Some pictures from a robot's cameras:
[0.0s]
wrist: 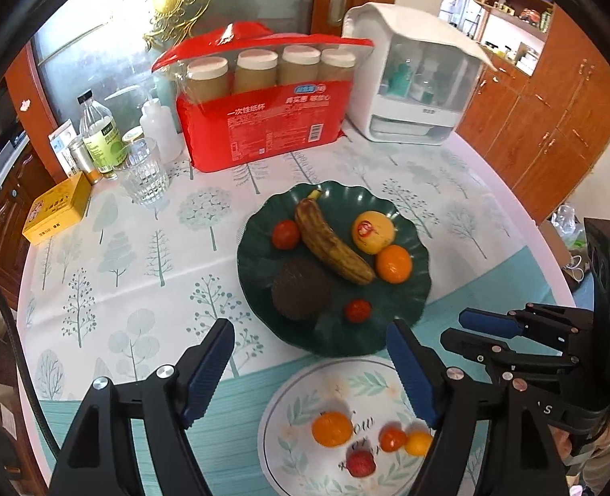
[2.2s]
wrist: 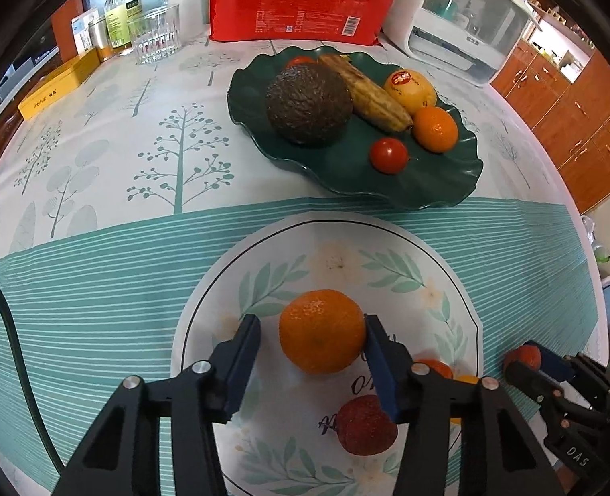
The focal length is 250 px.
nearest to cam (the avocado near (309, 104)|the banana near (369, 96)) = avocado
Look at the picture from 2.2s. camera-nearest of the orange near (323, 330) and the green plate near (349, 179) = orange
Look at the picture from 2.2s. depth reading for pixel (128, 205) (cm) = 14.2
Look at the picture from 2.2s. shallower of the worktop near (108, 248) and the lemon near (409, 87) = worktop
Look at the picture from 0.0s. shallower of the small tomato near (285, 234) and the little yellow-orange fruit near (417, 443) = little yellow-orange fruit
